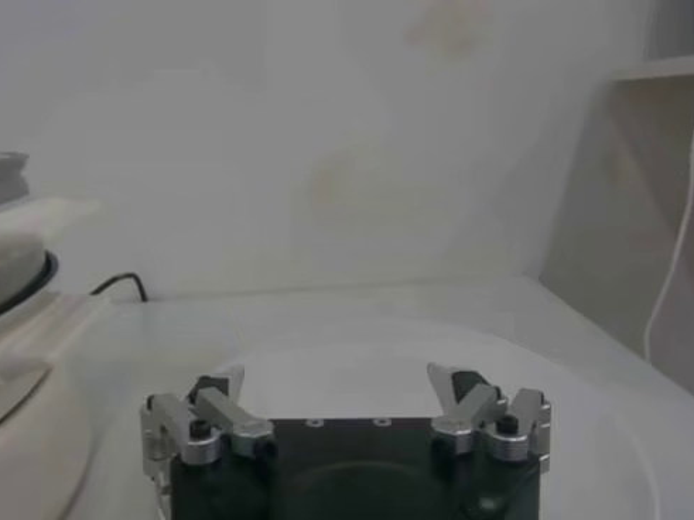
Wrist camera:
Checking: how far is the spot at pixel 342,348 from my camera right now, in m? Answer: 0.456 metres
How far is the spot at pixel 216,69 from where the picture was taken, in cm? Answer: 54.7 centimetres
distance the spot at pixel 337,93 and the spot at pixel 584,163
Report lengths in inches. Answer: 13.2 inches
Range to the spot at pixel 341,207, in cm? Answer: 61.0 centimetres
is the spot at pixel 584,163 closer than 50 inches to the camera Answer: Yes
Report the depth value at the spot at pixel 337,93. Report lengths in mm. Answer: 568 millimetres
